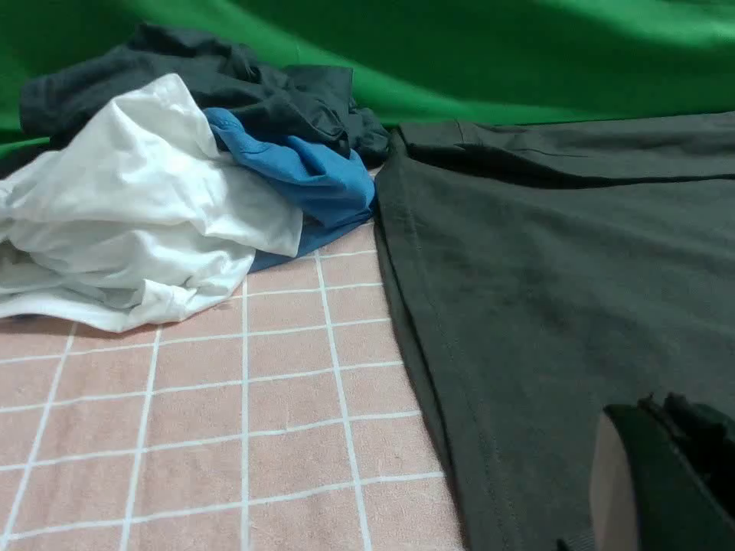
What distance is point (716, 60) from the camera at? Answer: approx. 651 millimeters
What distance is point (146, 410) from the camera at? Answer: approx. 345 millimeters
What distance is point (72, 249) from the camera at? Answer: approx. 406 millimeters
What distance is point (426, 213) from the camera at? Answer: approx. 498 millimeters
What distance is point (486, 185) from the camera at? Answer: approx. 528 millimeters
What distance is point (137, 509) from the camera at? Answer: approx. 294 millimeters
